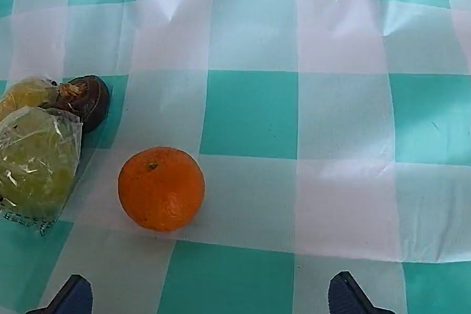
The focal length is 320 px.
deeper of the dark brown fruit located at column 89, row 100 and the orange	The dark brown fruit.
true distance the orange located at column 160, row 188 to the teal-and-white tablecloth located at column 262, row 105	87 mm.
the plastic-wrapped green fruit located at column 31, row 168 z distance from camera	137 mm.
width across the orange	41 mm.
d(the dark brown fruit located at column 89, row 100, the yellowish wrapped fruit located at column 24, row 96)	51 mm.
